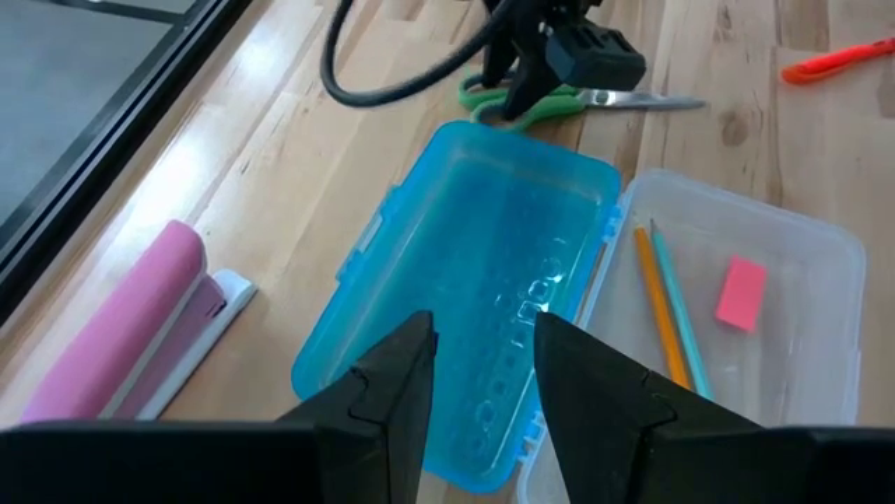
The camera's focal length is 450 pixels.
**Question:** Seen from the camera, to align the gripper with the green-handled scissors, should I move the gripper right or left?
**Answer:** right

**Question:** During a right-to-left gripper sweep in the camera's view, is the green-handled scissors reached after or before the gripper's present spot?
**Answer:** before

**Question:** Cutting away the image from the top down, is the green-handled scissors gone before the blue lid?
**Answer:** yes

